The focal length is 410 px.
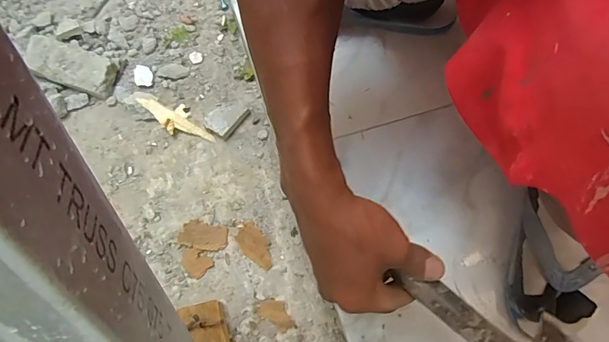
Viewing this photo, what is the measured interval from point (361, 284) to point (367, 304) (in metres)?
0.020

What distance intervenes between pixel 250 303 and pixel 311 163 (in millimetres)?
217

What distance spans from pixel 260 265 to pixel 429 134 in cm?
24.5

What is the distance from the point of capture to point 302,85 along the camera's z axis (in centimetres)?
25.1

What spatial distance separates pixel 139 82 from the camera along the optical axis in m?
0.477

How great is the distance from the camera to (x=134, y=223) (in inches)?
17.09

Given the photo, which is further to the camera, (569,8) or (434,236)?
(434,236)

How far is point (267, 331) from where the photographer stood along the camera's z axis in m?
0.409

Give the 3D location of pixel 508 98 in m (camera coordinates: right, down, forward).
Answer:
(0.110, -0.039, 0.220)

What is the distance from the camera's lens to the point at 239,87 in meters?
0.491

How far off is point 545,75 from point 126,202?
1.326 ft

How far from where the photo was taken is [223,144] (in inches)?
18.41

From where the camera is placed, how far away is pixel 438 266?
307 millimetres

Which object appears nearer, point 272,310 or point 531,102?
point 531,102

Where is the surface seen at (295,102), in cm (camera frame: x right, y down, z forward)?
(-0.5, -4.3, 25.2)

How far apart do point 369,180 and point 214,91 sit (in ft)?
0.692

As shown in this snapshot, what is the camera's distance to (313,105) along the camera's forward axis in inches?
10.09

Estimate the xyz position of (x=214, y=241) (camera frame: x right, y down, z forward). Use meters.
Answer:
(-0.094, 0.074, 0.428)

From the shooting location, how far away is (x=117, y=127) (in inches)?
18.26

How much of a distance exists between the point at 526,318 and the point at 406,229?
0.142 m

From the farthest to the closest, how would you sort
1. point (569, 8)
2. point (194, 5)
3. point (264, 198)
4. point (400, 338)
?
1. point (194, 5)
2. point (264, 198)
3. point (400, 338)
4. point (569, 8)

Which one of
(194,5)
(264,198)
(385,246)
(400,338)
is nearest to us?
(385,246)
